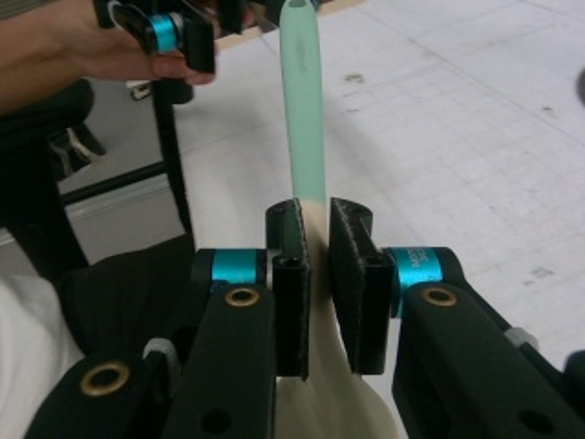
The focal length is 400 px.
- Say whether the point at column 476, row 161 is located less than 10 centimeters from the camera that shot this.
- Nope.
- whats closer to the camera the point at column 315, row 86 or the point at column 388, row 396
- The point at column 315, row 86.
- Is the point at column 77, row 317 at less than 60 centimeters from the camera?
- Yep.
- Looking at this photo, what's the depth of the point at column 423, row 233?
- 22.7 centimeters.
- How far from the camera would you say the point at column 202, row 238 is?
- 25.6 centimeters.
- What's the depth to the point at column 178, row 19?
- 21.9 centimeters.
